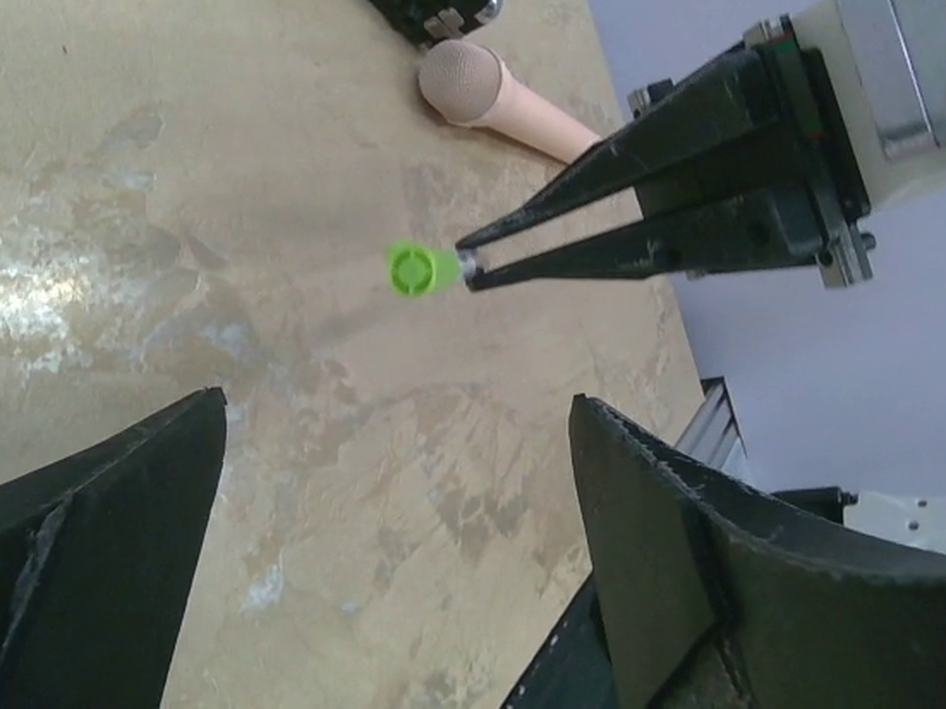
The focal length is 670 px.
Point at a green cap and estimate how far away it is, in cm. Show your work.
Pixel: (419, 270)
Edge pixels: (424, 246), (424, 294)
Apparent span = 294 − 246 = 48 px
Real span ≈ 1.2 cm
Distance = focal length × real span / apparent span = 670 × 1.2 / 48 = 16.8 cm
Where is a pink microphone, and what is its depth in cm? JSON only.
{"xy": [466, 81], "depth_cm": 39.3}
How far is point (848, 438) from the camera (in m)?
0.687
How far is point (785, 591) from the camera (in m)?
0.067
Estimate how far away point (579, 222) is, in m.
0.557
